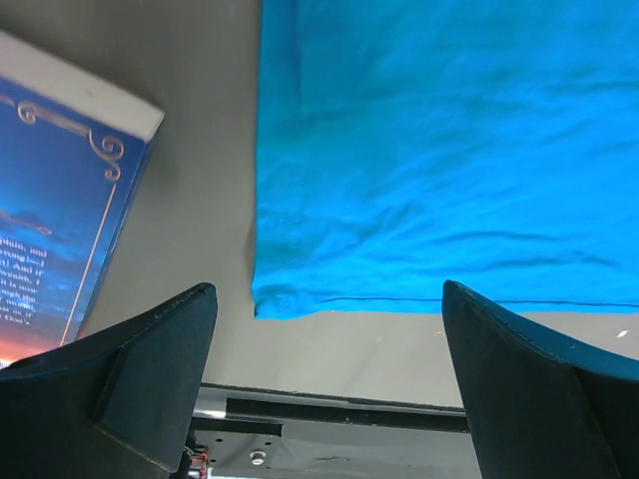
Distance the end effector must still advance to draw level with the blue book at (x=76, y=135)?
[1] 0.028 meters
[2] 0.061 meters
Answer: [1] 0.028 meters
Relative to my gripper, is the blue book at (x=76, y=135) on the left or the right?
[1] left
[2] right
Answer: [1] left
